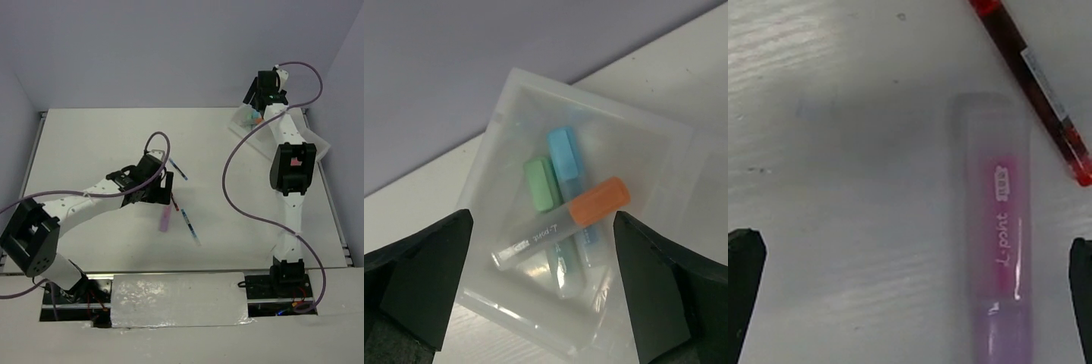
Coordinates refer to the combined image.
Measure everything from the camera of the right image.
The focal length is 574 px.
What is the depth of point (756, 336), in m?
0.227
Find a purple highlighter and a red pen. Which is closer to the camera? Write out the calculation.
Purple highlighter: pixel (1001, 267), depth ≈ 22.5 cm
Red pen: pixel (993, 27), depth ≈ 20.3 cm
Compare the depths: 20.3 < 22.5
Answer: red pen
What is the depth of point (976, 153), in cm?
21.7
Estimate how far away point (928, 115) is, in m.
0.212
